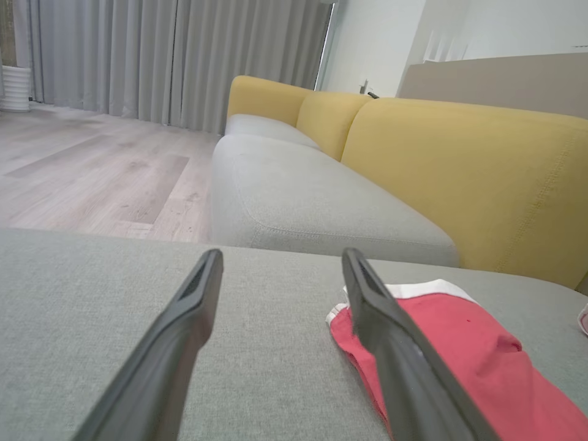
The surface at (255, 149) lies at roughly 112 centimetres from the camera.
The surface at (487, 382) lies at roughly 22 centimetres from the camera.
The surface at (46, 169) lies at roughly 142 centimetres from the camera.
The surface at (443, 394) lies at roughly 6 centimetres from the camera.
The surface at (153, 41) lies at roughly 300 centimetres from the camera.
